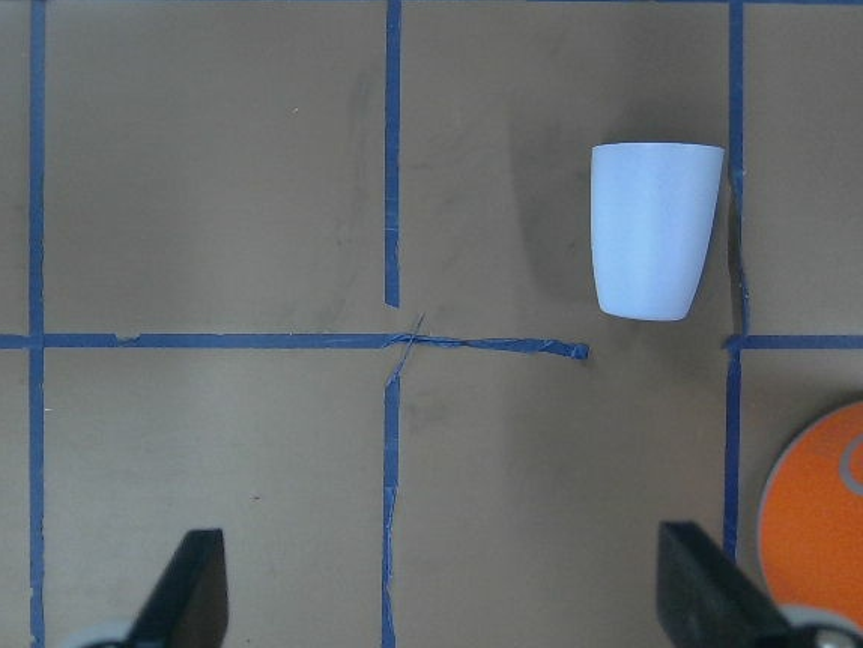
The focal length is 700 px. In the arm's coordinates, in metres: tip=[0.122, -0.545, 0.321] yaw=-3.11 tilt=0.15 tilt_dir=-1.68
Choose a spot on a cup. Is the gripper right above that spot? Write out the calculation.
Cup: at (654, 188)
Going straight down, the gripper lands at: (398, 393)
Offset right in the image ≈ 0.153 m
Offset up in the image ≈ 0.124 m
Image right, in the arm's axes = (cos(yaw), sin(yaw)) = (cos(-3.11), sin(-3.11)) = (-1.000, -0.032)
Image up, in the arm's axes = (-sin(yaw), cos(yaw)) = (0.032, -1.000)
Move = offset right × image right + offset up × image up = 0.153 × (-1.000, -0.032) + 0.124 × (0.032, -1.000) = (-0.149, -0.129) m
New position = tip + move = (0.122, -0.545) + (-0.149, -0.129) = (-0.027, -0.674) m
Distance to move = √((-0.149)² + (-0.129)²) = 0.197 m
Lined up (within 0.02 m)? 0.197 ≥ 0.02, so no
